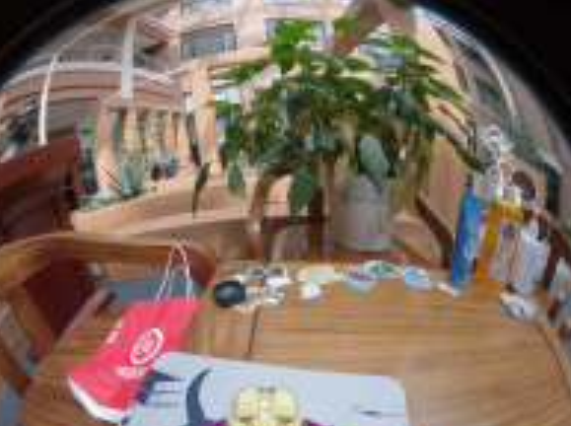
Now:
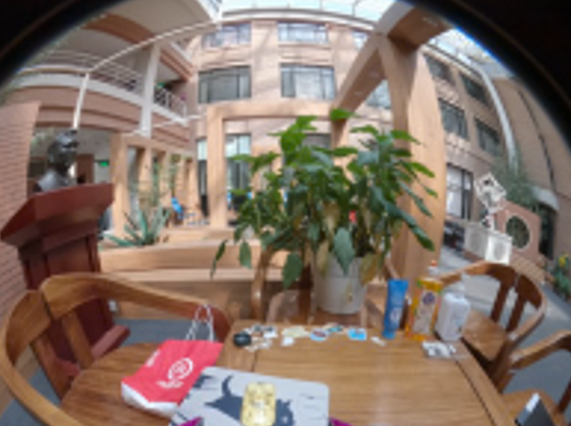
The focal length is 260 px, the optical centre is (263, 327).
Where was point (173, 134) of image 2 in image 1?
[157, 93]
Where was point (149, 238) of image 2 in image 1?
[134, 191]
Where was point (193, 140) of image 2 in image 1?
[180, 95]
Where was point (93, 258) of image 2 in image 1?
[64, 223]
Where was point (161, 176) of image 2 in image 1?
[147, 132]
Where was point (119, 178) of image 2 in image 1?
[103, 142]
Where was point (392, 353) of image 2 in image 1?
[470, 310]
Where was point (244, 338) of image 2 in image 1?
[232, 290]
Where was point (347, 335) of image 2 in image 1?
[403, 279]
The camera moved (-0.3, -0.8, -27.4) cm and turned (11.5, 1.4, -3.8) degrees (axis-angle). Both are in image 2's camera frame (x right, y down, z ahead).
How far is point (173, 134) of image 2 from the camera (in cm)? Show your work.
In image 1: (157, 93)
Lens distortion: too large to triangulate
Estimated depth ≈ 514.1 cm
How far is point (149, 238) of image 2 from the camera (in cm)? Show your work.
In image 1: (134, 191)
Lens distortion: too large to triangulate
Estimated depth ≈ 269.3 cm
